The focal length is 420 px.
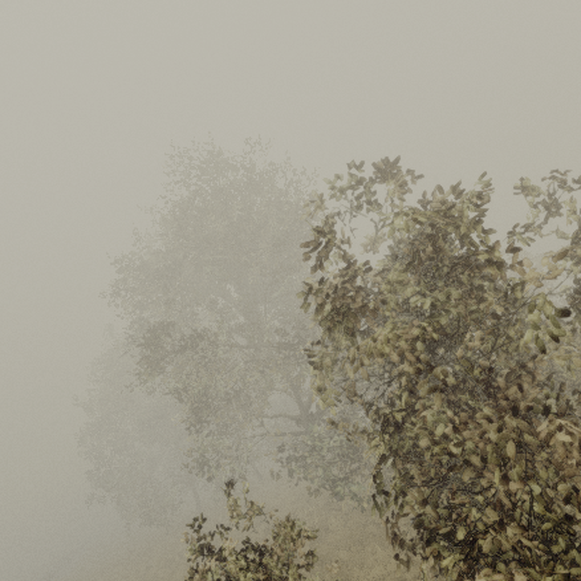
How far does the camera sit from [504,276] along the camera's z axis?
17.4 feet

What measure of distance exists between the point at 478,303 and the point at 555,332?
235 cm

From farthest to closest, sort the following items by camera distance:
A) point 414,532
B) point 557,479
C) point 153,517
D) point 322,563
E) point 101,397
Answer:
1. point 101,397
2. point 153,517
3. point 322,563
4. point 414,532
5. point 557,479

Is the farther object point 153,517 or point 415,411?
point 153,517

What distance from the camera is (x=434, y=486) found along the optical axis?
5.98 m

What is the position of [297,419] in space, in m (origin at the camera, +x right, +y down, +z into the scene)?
(0.19, 5.40, 18.71)

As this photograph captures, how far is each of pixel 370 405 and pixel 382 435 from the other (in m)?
1.22

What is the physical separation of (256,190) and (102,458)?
25.6 m

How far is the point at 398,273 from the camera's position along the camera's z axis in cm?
613

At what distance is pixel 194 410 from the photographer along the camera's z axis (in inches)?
676

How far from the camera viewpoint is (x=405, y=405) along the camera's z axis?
668 centimetres

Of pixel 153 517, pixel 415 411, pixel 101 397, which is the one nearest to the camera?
pixel 415 411

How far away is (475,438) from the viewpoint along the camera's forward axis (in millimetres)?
5490

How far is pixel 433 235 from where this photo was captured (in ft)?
18.9

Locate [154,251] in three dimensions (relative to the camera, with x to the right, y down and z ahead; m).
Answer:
(-7.51, -2.17, 22.47)

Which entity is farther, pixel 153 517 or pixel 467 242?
pixel 153 517

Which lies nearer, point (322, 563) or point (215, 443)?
point (322, 563)

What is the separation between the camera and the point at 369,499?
1534cm

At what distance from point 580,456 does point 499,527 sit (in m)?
1.61

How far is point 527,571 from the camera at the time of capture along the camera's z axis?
4.99 metres
